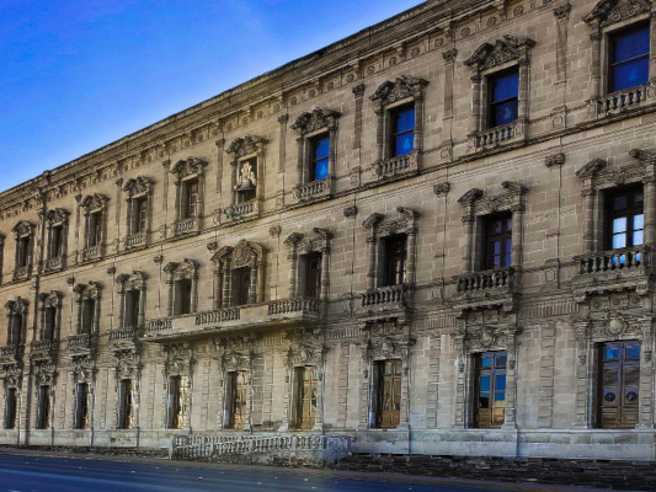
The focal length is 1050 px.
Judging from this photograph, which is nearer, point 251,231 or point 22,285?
point 251,231

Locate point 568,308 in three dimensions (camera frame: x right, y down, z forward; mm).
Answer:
(6392, 1656, 27799)

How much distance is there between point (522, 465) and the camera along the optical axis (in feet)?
91.9

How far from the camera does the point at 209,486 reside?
22.7m

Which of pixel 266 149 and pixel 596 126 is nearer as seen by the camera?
pixel 596 126

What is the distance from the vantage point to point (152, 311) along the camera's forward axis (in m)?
46.7

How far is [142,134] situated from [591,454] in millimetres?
28788

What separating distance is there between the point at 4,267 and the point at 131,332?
18632 millimetres

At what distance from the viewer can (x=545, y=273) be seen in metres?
28.7

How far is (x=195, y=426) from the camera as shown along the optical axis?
42.7 m

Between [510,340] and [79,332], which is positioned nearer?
[510,340]

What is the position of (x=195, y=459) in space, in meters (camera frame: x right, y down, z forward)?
(-4.98, 8.00, 39.62)

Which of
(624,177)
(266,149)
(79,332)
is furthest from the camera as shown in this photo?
(79,332)

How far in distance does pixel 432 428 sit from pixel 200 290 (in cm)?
1513

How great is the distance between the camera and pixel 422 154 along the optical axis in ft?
110

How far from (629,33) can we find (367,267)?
11.8 m

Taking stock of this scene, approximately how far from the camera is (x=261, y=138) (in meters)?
41.0

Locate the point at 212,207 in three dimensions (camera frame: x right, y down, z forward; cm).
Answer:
(-478, -160, 4367)

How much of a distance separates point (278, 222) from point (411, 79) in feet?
27.7

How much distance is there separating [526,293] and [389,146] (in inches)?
331

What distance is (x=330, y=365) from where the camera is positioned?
119ft

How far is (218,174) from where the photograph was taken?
43446 millimetres

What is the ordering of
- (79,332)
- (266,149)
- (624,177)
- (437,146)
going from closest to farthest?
(624,177)
(437,146)
(266,149)
(79,332)
